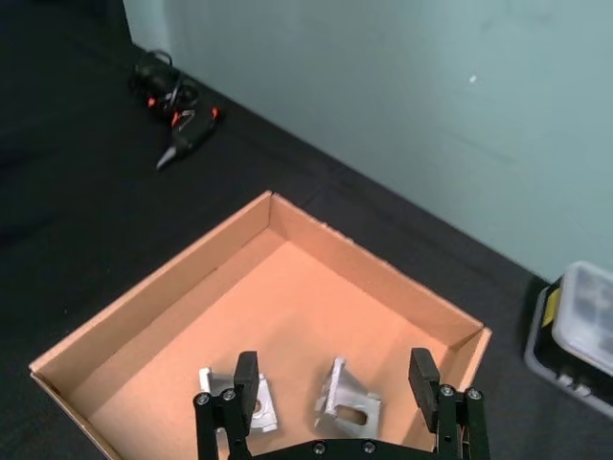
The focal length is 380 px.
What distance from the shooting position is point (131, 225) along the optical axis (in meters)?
0.322

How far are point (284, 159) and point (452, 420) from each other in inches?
13.02

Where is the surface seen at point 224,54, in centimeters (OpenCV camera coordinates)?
(-18.1, -39.5, 83.8)

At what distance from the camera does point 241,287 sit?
11.60 inches

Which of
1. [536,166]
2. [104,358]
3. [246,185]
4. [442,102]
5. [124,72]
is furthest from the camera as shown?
[442,102]

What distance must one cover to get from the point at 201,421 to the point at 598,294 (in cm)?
29.8

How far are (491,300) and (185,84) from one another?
370 millimetres

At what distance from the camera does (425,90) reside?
59.7 cm

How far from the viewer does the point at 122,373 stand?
239 millimetres

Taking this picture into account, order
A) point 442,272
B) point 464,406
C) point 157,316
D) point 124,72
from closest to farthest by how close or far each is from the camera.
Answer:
1. point 464,406
2. point 157,316
3. point 442,272
4. point 124,72

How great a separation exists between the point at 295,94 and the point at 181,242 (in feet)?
1.785

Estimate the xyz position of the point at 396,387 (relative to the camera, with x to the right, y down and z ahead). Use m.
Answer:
(0.062, 0.108, 0.259)

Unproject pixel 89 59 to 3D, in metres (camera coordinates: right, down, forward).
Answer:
(-0.288, -0.228, 0.497)

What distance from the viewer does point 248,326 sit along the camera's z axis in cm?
27.4

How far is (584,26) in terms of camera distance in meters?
0.439

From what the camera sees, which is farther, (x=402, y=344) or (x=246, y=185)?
(x=246, y=185)

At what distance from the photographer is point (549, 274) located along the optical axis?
2.080 ft

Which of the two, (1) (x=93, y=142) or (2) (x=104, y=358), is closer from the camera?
(2) (x=104, y=358)

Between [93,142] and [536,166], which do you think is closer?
[93,142]

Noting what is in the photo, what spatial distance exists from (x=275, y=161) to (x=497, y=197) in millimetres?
405

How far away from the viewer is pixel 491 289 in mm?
334

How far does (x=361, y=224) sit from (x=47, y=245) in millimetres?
268

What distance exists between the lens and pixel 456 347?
0.926ft
